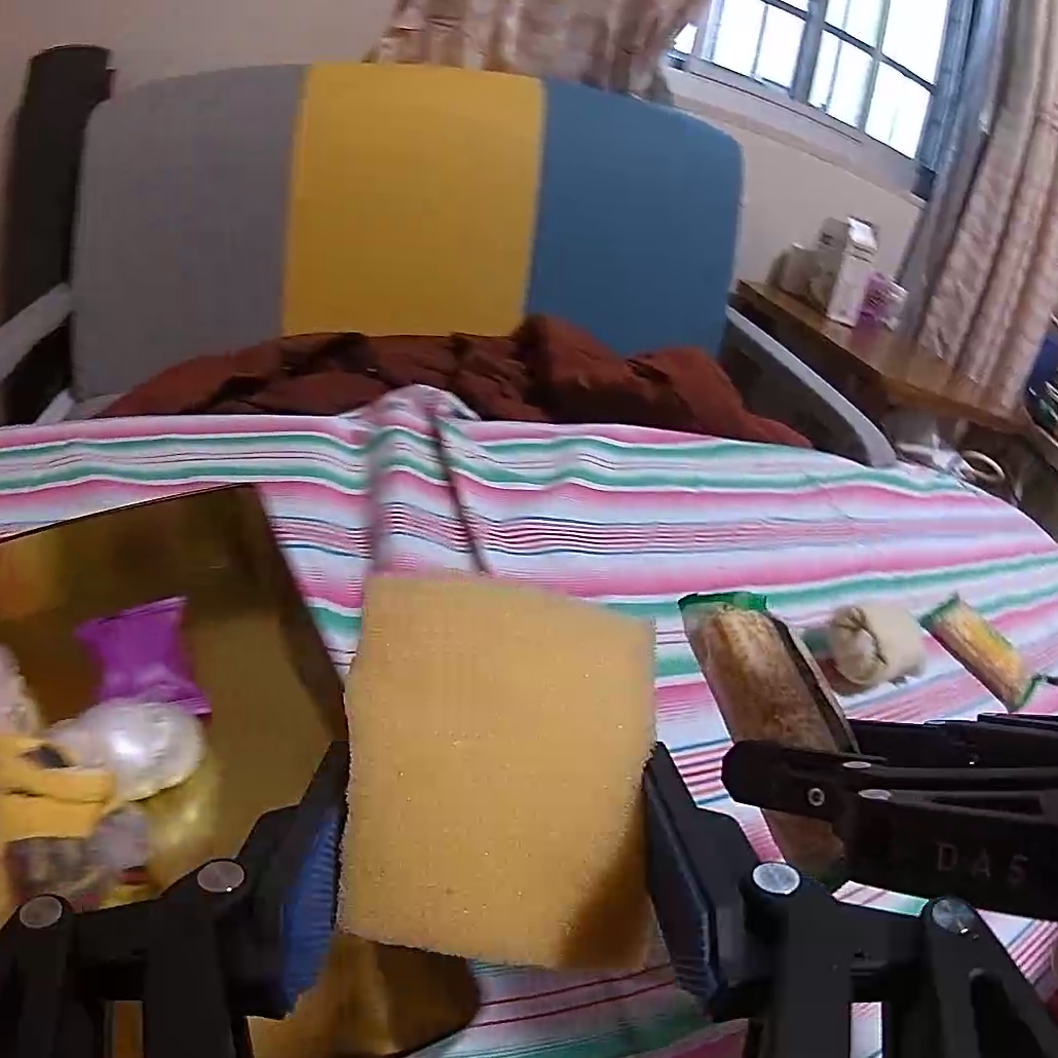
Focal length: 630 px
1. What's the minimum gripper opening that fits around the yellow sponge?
Maybe 5.0cm.
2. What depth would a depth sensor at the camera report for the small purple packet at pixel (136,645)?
Approximately 24.9cm.
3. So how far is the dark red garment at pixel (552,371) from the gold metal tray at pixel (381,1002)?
That's roughly 69.1cm.
